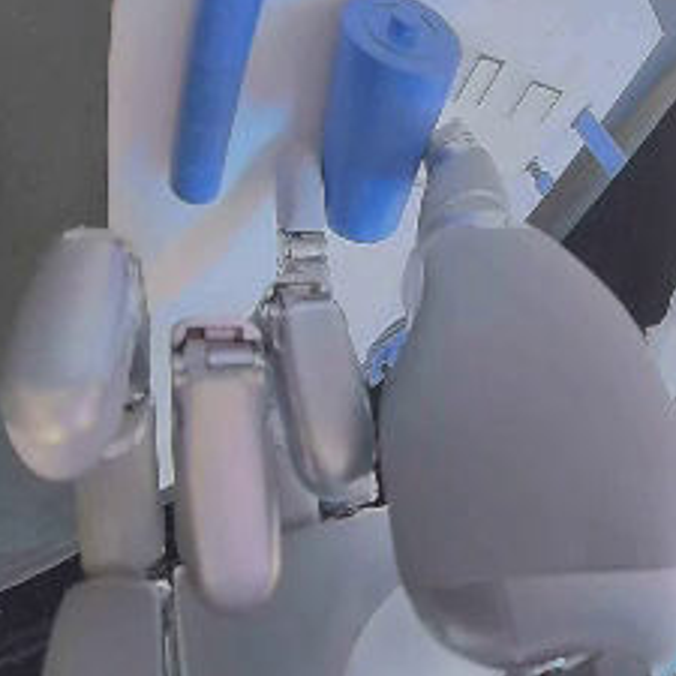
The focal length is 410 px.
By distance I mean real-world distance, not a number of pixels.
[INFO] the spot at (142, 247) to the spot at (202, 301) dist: 4.3 cm
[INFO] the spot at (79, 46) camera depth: 6.9 cm
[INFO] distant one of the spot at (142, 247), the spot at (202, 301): the spot at (202, 301)
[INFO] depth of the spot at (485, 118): 14.9 cm
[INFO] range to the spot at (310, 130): 12.4 cm
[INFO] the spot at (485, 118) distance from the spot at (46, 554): 40.8 cm
